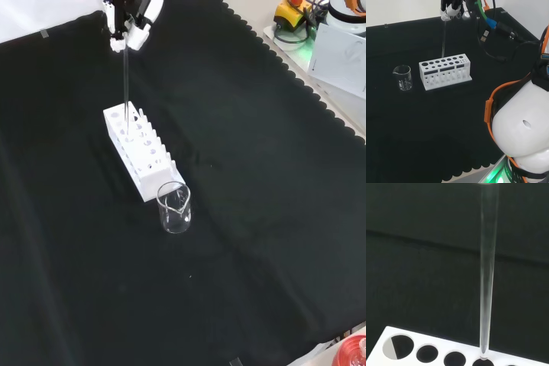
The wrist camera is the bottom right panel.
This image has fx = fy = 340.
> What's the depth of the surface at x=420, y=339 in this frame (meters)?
0.351 m.
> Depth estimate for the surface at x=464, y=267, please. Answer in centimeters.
55.4 cm.
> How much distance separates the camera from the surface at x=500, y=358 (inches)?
13.1 in.
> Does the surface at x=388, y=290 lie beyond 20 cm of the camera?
Yes.
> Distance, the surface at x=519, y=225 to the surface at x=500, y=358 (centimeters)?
35.3 cm.
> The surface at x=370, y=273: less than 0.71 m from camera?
Yes.
